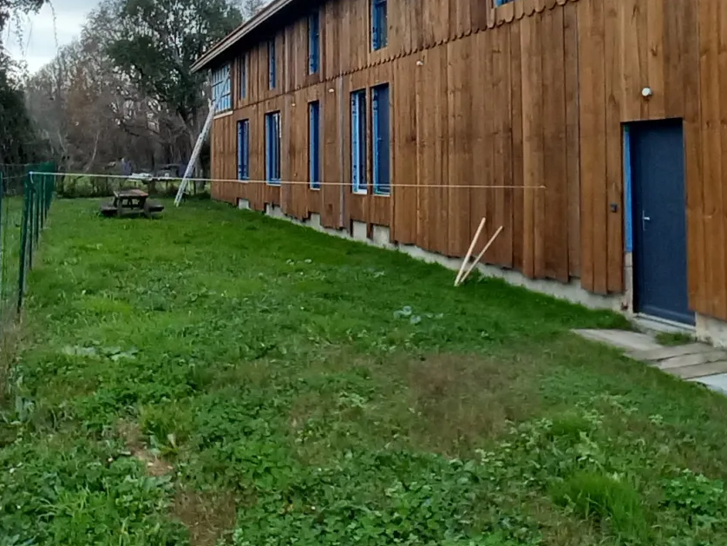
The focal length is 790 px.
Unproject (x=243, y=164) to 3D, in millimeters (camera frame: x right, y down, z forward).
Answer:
(-3089, -2935, 20555)

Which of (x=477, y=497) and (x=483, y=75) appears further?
(x=483, y=75)

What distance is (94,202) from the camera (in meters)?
20.5

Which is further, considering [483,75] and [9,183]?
[483,75]

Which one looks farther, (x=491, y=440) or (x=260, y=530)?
(x=491, y=440)

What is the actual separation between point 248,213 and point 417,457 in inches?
601

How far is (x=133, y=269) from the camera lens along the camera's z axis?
29.9 feet

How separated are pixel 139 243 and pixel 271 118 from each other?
7326mm

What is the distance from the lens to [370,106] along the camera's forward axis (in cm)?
1274

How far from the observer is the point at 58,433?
4.20 m

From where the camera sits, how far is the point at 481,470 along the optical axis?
383 cm

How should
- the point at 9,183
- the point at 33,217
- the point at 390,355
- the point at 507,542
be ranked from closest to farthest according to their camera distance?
the point at 507,542, the point at 390,355, the point at 9,183, the point at 33,217

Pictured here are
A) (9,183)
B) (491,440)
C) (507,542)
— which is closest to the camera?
(507,542)

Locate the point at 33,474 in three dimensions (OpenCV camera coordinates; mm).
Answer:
(-1419, 827, 3708)

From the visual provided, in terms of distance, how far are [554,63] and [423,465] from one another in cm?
554

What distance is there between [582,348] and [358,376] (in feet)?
6.96

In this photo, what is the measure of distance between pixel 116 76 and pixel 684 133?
30799 millimetres

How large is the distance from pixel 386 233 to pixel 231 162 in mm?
10500

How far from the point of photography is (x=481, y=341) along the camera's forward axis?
657cm

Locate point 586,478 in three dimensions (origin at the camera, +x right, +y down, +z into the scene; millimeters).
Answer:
(963, 846, 3567)

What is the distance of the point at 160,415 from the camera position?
14.5 feet

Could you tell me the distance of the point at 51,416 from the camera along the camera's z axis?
4448mm

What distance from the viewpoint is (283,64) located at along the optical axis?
16.9m
